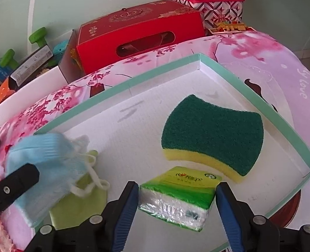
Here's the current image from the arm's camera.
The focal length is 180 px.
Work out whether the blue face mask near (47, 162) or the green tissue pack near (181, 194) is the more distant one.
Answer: blue face mask
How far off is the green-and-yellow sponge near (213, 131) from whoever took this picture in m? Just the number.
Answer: 0.168
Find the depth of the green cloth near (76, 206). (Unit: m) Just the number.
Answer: 0.166
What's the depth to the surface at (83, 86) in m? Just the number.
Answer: 0.328
